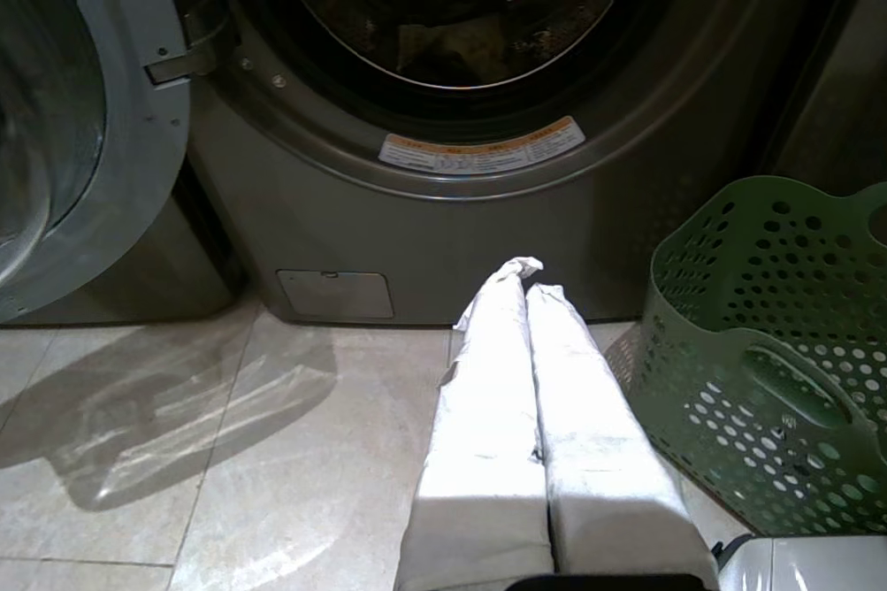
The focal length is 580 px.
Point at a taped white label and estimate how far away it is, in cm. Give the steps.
Position in the image: (421, 156)
Edge pixels: (382, 160), (585, 138)
Size in the image = sqrt((585 - 382)^2 + (160 - 138)^2) = 204 px
True size ≈ 24.1 cm
Depth = focal length * true size / size in the image = 580 * 24.1 / 204 = 68.5 cm
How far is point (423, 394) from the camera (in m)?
0.870
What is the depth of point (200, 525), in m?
0.764
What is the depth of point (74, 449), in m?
0.830
